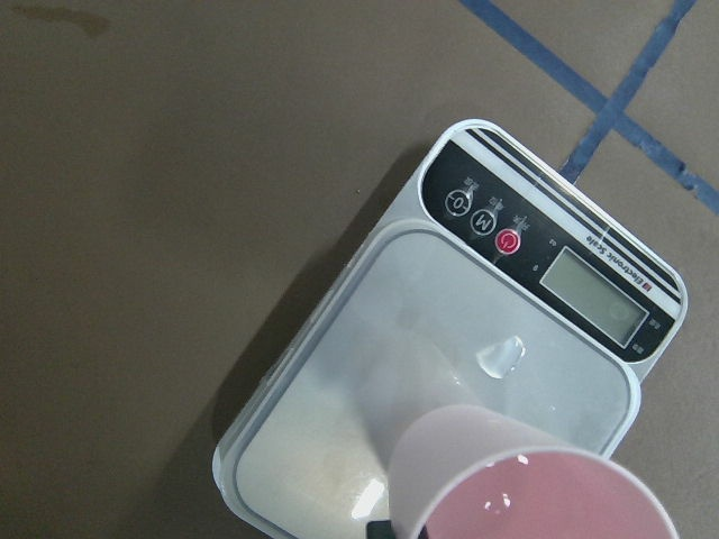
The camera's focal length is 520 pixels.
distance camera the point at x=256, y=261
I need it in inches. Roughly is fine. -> Maybe 10 inches.
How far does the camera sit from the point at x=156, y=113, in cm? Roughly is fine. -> The point at x=156, y=113 sits about 24 centimeters away.
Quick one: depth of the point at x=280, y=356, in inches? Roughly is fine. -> It's roughly 9 inches from the lens.
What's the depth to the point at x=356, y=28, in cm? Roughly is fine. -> About 24 centimeters.
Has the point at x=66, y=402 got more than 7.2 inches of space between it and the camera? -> Yes.
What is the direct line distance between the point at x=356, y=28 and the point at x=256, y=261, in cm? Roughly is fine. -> Estimated: 12 centimeters.
